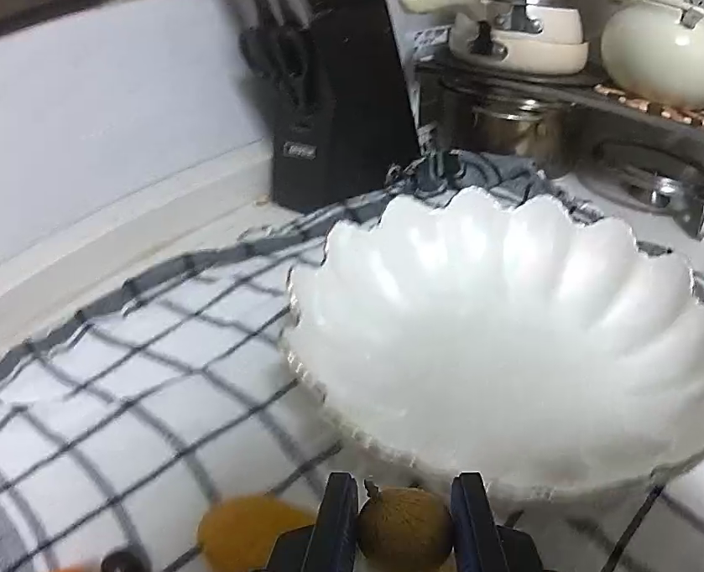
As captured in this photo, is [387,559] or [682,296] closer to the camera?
[387,559]

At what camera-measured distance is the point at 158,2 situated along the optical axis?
1.345 ft

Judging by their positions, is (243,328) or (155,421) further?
(243,328)

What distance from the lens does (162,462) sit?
0.948 ft

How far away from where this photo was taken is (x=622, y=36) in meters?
0.48

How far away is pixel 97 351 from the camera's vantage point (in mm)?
375

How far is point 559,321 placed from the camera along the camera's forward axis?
1.218 feet

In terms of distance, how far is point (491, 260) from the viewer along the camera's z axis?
15.95 inches

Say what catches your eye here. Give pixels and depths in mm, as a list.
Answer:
- checked cloth (91,392): 340 mm
- small brown round fruit (406,532): 102 mm

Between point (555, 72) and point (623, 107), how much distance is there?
0.10 meters

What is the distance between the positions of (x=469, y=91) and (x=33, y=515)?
602mm

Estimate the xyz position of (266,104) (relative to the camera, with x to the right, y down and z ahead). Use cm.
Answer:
(-9.9, -20.6, 55.6)

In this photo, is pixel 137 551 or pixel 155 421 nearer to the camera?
pixel 137 551

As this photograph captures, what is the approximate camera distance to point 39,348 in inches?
14.82

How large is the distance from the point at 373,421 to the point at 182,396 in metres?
0.14

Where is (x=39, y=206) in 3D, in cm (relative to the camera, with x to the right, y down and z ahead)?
(-28.4, -8.0, 40.6)

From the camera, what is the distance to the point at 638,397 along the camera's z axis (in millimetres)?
297

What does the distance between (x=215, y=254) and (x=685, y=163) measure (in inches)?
23.56
